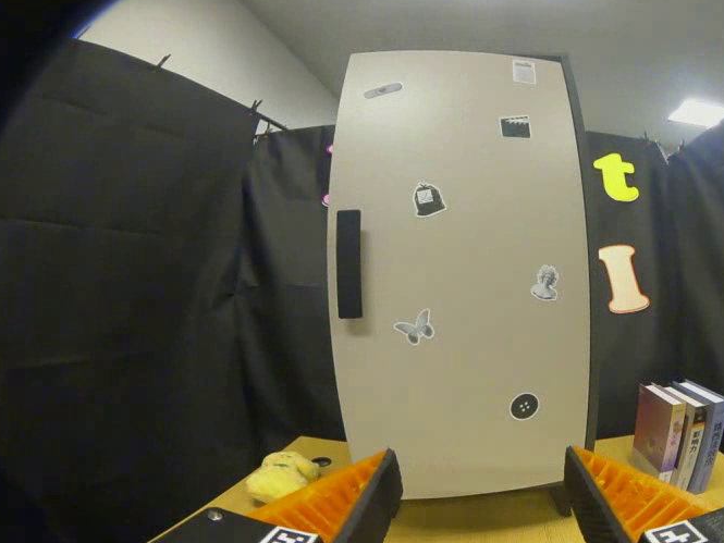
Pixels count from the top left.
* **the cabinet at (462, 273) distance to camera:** 0.42 m
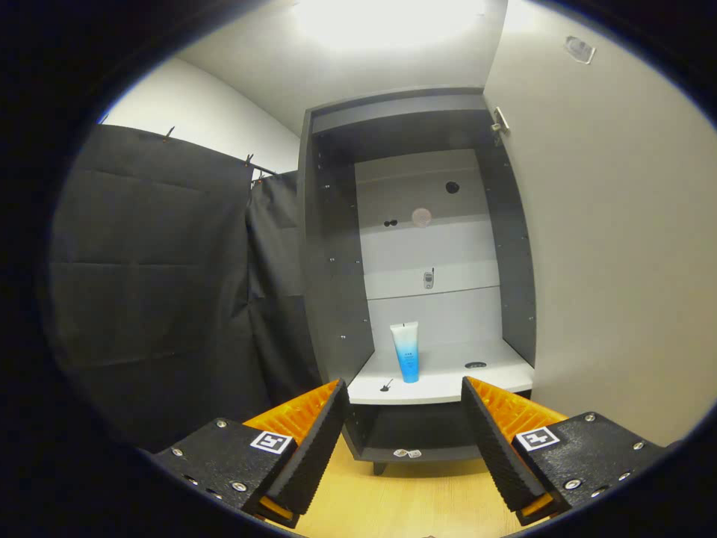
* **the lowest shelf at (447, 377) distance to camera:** 0.38 m
